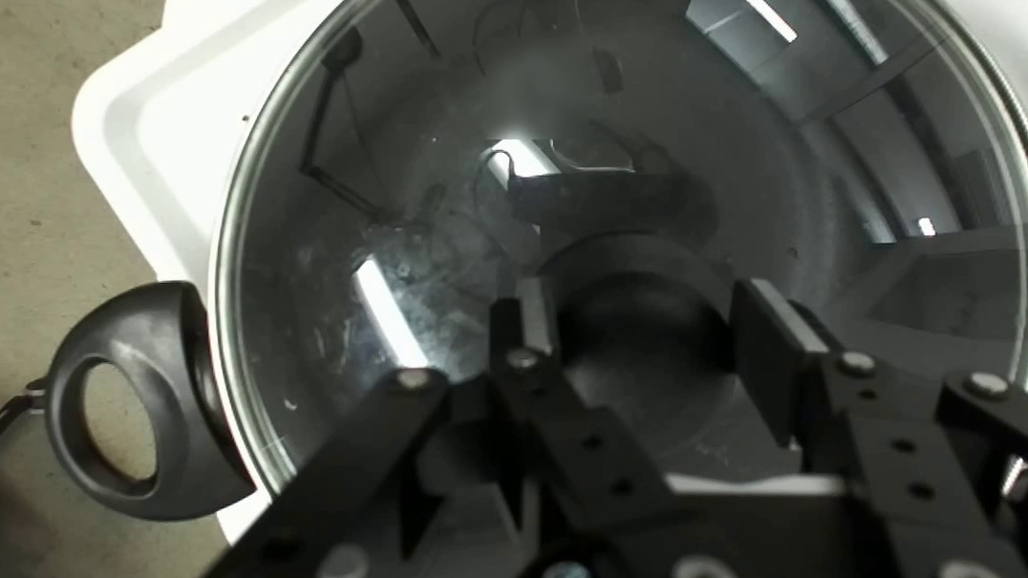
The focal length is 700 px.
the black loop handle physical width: 2.2 inches.
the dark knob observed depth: 6.5 inches.
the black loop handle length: 3.4 inches.
